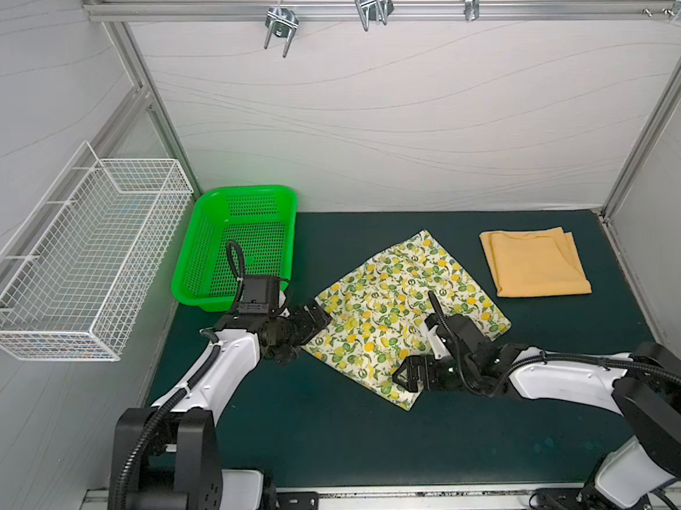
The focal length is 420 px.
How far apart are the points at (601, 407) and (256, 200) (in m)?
0.973
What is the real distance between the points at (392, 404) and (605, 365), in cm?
47.8
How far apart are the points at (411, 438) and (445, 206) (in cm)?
65.5
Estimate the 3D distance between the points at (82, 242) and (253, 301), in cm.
32.3
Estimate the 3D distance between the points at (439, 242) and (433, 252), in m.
0.042
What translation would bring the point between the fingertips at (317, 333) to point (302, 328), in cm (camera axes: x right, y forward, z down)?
-1.0, -10.0, -3.0
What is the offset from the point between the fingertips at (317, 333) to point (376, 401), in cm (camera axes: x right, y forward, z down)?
12.5, -0.7, 14.1
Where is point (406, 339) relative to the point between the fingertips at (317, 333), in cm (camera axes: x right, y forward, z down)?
19.0, 6.3, 2.4
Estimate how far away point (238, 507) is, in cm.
58.6
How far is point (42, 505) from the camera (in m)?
0.673
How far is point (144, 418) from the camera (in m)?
0.434
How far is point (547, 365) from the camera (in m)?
0.598
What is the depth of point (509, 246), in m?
1.148
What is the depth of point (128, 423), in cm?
43.1
